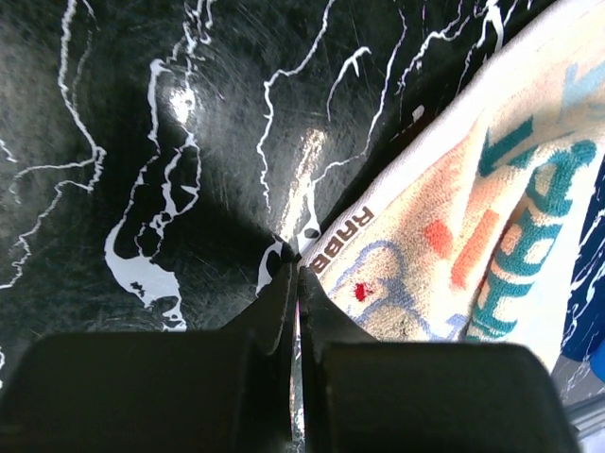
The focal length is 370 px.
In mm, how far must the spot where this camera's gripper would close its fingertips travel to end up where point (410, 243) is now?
57

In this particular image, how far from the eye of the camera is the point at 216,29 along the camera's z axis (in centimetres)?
10.3

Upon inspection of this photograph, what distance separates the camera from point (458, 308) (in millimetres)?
215

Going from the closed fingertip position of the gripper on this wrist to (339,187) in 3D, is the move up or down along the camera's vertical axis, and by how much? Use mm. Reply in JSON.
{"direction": "up", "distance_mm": 36}

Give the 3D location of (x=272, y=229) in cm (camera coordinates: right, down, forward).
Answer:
(-1.2, 0.0, 14.0)

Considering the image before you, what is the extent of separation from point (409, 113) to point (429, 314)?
0.106 m

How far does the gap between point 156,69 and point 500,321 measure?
219mm

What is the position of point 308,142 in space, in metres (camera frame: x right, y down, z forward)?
(0.002, -0.031, 0.132)

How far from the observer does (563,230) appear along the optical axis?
186mm

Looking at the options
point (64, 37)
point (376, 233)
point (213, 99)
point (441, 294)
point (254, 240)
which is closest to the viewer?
point (64, 37)

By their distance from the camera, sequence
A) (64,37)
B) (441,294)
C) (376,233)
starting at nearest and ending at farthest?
(64,37) < (376,233) < (441,294)

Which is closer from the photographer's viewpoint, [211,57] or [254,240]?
[211,57]

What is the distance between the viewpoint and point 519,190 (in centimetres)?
17.4

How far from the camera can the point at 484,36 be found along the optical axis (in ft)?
0.492

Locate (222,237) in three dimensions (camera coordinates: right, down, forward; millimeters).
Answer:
(-29, 3, 131)

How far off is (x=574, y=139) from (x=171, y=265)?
0.606ft

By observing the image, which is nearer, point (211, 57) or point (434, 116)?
point (211, 57)

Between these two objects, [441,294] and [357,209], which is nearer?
[357,209]

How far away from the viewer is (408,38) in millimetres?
133

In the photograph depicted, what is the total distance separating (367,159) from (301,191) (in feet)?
0.102

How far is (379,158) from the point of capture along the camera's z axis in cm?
15.0

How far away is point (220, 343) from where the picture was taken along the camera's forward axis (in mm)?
34

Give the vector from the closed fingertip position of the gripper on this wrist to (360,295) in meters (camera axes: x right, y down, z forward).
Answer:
(0.028, 0.012, 0.023)

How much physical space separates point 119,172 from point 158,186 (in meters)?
0.012

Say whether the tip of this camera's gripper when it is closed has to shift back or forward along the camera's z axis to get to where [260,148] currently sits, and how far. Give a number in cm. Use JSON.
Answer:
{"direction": "back", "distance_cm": 2.5}

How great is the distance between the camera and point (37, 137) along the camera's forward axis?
93 millimetres

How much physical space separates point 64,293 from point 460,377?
0.392 ft
